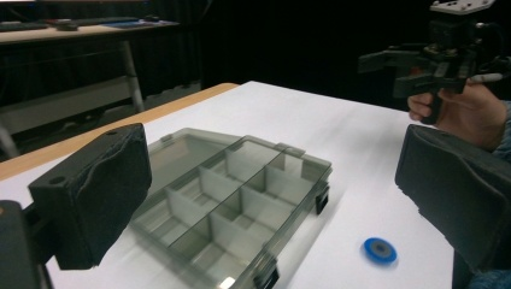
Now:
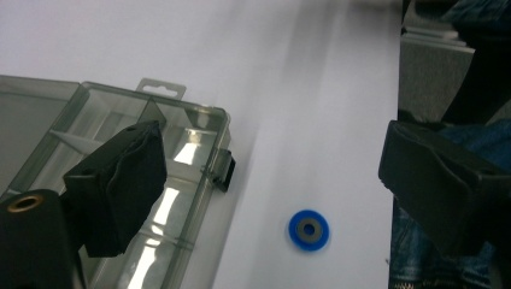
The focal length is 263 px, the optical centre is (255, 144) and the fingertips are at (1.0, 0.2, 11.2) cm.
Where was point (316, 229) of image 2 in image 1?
[386, 249]
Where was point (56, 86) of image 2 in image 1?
[222, 139]
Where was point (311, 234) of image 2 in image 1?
[382, 251]
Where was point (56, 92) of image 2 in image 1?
[223, 140]
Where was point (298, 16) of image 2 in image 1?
[377, 143]
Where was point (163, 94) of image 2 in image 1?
[291, 151]
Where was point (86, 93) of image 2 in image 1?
[242, 143]
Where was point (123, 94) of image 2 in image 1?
[266, 146]
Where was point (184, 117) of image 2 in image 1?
[300, 167]
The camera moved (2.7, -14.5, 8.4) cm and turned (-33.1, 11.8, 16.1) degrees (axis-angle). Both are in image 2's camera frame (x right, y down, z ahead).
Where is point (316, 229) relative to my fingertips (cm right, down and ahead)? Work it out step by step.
Same point in image 1: (386, 249)
Lens distortion: small
Without the rotation = (386, 249) rotated by (33.1, -11.8, -16.1) degrees = (322, 61)
Parallax in y = 61 − 229 = -168 px
Pixels from centre = 61 − 144 = -83 px
Depth = (focal length × move down − pixels from centre × move ahead) ÷ parallax = (263 × (-14.5) − (-83) × 8.4) ÷ (-168) = (-3813.5 − (-697.2)) ÷ (-168) = -3116.3 ÷ (-168) = 18.5 cm
Right of the camera = (x − centre x) × depth ÷ focal length = (316 − 255) × 18.5 ÷ 263 = 4.3 cm
Down from the camera = (y − centre y) × depth ÷ focal length = (229 − 144) × 18.5 ÷ 263 = 6.0 cm
From the fingertips = (right, down, depth) − fingertips = (4.3, 6.0, 18.5) − (1.0, 0.2, 11.2) = (3.3, 5.8, 7.3) cm
Would the fingertips close on that exact spot? no
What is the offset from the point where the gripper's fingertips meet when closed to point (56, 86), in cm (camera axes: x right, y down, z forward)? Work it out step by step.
Same point in image 1: (222, 139)
Lens distortion: small
Without the rotation = (222, 139) rotated by (33.1, -11.8, -16.1) degrees = (126, -16)
Parallax in y = -16 − 86 = -102 px
Pixels from centre = -16 − 144 = -160 px
Depth = (focal length × move down − pixels from centre × move ahead) ÷ parallax = (263 × (-14.5) − (-160) × 8.4) ÷ (-102) = (-3813.5 − (-1344)) ÷ (-102) = -2469.5 ÷ (-102) = 24.2 cm
Right of the camera ≈ -18.6 cm
Down from the camera ≈ -5.5 cm
From the fingertips = (right, down, depth) − fingertips = (-18.6, -5.5, 24.2) − (1.0, 0.2, 11.2) = (-19.6, -5.7, 13.0) cm
Would the fingertips close on that exact spot? no
